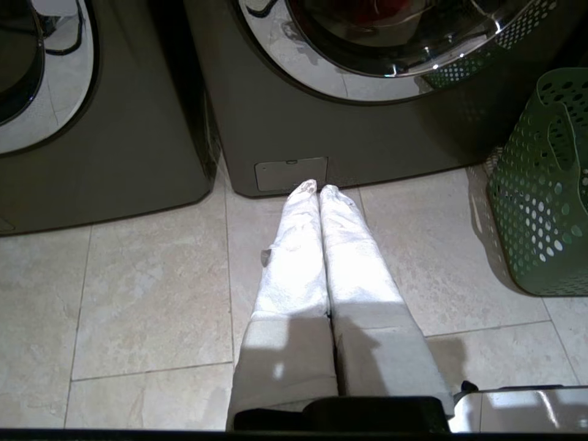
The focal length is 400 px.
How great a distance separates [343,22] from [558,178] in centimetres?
43.2

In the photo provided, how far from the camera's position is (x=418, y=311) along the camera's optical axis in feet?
2.800

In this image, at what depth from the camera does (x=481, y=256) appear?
91.4 cm

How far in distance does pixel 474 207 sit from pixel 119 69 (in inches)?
31.94

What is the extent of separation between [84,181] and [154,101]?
261 mm

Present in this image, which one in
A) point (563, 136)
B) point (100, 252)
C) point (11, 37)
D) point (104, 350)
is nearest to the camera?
point (11, 37)

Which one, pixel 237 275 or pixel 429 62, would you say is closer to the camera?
pixel 429 62

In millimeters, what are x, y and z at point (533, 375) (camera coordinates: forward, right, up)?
(787, 457, -298)

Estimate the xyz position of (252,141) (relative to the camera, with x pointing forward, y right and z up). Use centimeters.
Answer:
(81.0, -8.8, 15.9)

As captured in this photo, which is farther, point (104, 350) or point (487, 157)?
point (487, 157)

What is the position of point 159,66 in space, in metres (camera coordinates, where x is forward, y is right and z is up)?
(0.659, -0.224, 0.255)

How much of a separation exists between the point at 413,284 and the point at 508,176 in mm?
301

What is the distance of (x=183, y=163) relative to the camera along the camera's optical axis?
85.9 centimetres

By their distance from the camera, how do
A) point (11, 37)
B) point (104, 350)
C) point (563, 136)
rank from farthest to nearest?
point (104, 350) > point (563, 136) > point (11, 37)

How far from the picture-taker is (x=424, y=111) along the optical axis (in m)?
0.806

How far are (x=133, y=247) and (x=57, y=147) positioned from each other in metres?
0.298

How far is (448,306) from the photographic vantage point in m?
0.859

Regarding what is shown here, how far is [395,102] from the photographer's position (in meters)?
0.755

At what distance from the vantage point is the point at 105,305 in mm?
872

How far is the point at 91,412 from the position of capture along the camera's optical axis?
2.500ft

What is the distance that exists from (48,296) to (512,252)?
39.94 inches

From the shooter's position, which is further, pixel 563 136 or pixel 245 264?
pixel 245 264

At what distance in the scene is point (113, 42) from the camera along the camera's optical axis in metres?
0.590
